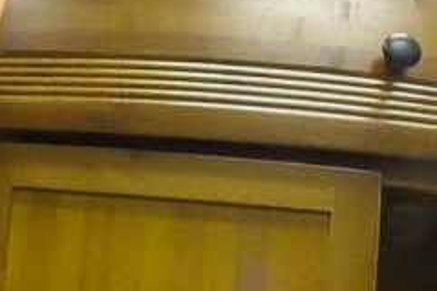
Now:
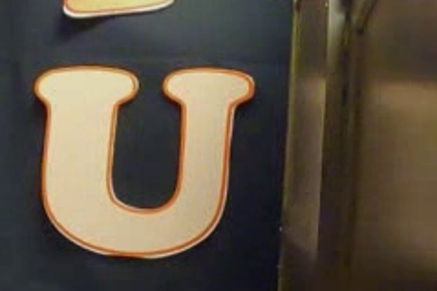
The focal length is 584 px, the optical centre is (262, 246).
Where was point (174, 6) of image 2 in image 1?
hidden
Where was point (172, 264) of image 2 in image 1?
out of view
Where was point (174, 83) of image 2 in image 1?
hidden
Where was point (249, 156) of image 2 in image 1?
hidden
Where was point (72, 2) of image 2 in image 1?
out of view
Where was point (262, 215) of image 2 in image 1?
out of view
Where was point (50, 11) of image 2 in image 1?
out of view
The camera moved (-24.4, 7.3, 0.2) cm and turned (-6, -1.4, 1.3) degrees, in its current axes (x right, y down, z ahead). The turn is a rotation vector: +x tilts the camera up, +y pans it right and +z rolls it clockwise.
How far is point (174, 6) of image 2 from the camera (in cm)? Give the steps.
In image 1: hidden, so can't triangulate
Depth by eye ≈ 83.1 cm
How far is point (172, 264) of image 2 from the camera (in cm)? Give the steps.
In image 1: out of view, so can't triangulate
Depth by eye ≈ 86.5 cm
